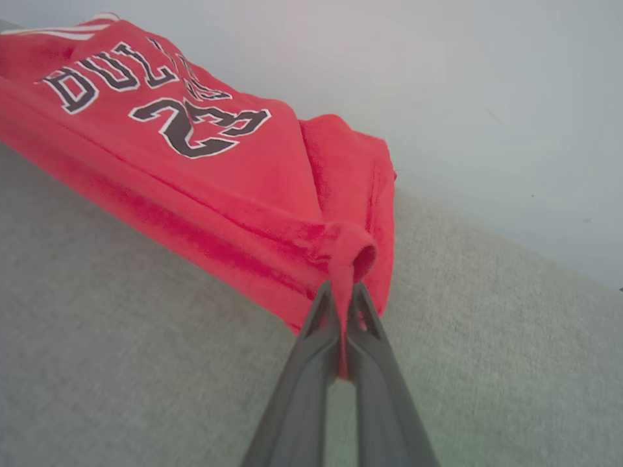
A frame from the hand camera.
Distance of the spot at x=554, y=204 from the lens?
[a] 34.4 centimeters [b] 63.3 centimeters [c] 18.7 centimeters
a

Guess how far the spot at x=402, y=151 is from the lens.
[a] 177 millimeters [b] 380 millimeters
b

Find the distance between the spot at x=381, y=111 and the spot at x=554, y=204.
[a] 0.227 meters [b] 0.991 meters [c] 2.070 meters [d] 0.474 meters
a

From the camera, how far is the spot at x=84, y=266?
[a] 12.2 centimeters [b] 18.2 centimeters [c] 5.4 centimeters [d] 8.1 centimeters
b

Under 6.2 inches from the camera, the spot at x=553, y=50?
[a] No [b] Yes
a

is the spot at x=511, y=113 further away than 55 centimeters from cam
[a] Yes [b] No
b

